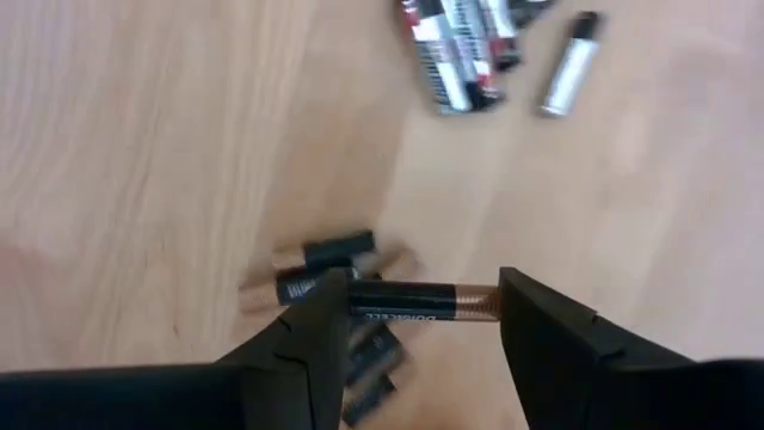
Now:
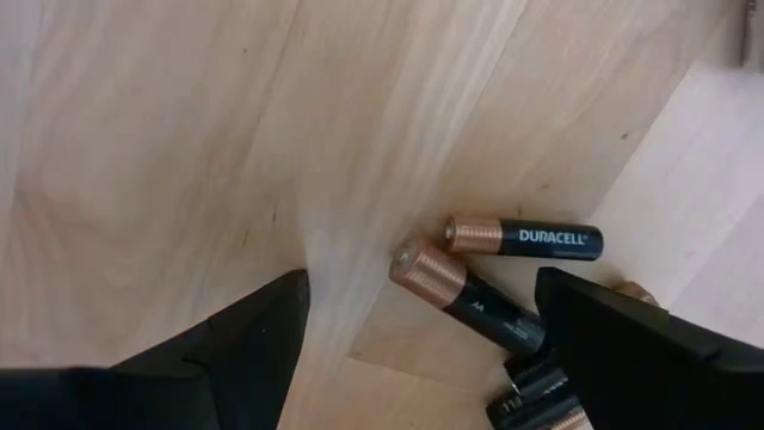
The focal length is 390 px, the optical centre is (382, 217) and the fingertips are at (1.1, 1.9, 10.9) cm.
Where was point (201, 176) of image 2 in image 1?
[111, 229]
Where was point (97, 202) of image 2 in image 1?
[50, 240]
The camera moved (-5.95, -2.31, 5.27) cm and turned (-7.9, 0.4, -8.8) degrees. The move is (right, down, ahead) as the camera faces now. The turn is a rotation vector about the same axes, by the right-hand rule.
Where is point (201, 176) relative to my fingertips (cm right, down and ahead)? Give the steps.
Same point in image 1: (111, 229)
Lens distortion: small
Without the rotation = (111, 229) rotated by (7.9, -0.4, 8.8) degrees = (109, 132)
Disparity in x = 109 - 201 = -92 px
Pixels from centre = 109 - 382 = -273 px
Depth = (focal length * move right - pixels from centre * move ahead) / disparity = (390 * (-5.95) - (-273) * 5.27) / (-92) = (-2320.5 - (-1438.71)) / (-92) = -881.79 / (-92) = 9.6 cm
Right of the camera = (x - centre x) * depth / focal length = (201 - 382) * 9.6 / 390 = -4.5 cm
Down from the camera = (y - centre y) * depth / focal length = (176 - 217) * 9.6 / 390 = -1.0 cm
From the fingertips = (right, down, depth) - fingertips = (-4.5, -1.0, 9.6) - (1.1, 1.9, 10.9) = (-5.6, -2.9, -1.3) cm
Between the fingers? no
